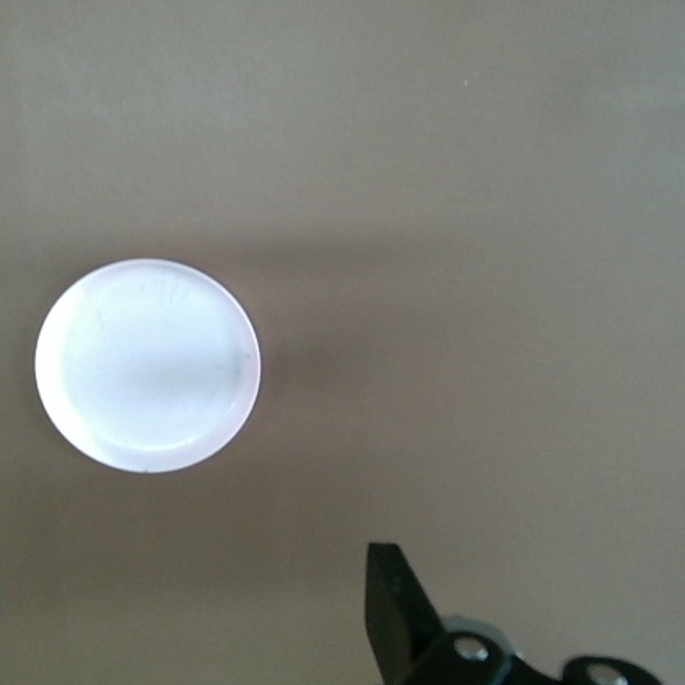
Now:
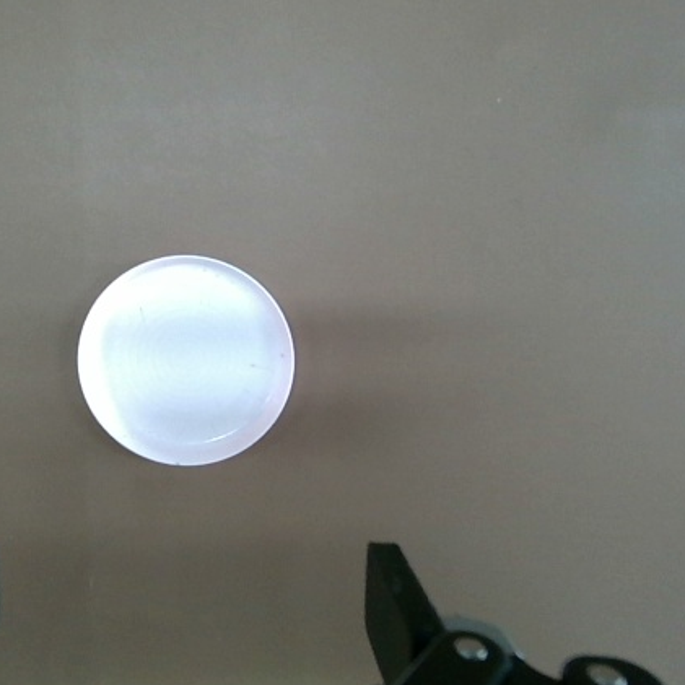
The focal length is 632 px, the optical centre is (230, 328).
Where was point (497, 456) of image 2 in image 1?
[468, 445]
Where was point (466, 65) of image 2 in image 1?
[430, 45]
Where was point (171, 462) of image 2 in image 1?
[139, 470]
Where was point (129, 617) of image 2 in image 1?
[106, 620]
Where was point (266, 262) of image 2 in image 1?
[227, 261]
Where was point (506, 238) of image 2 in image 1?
[475, 226]
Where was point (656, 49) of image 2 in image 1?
[628, 23]
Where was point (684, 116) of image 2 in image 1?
[655, 93]
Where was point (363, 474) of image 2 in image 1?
[335, 469]
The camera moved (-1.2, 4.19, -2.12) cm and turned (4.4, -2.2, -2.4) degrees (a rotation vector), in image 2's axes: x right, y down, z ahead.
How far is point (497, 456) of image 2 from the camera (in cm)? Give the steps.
Match in image 1: (468, 445)
Lens distortion: small
Corrected for the turn = (468, 445) rotated by (-4.4, 2.2, 2.4) degrees = (494, 509)
Parallax in y = 509 − 456 = 53 px
Pixels from centre = 509 − 328 = 181 px
Depth = (focal length × move down − pixels from centre × move ahead) ÷ parallax = (632 × 4.19 − 181 × (-2.12)) ÷ 53 = (2648.08 − (-383.72)) ÷ 53 = 3031.8 ÷ 53 = 57.2 cm
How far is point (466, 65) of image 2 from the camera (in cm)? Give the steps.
Match in image 1: (430, 45)
Lens distortion: small
Corrected for the turn = (430, 45) rotated by (-4.4, 2.2, 2.4) degrees = (461, 107)
Parallax in y = 107 − 65 = 42 px
Pixels from centre = 107 − 328 = -221 px
Depth = (focal length × move down − pixels from centre × move ahead) ÷ parallax = (632 × 4.19 − (-221) × (-2.12)) ÷ 42 = (2648.08 − 468.52) ÷ 42 = 2179.56 ÷ 42 = 51.9 cm
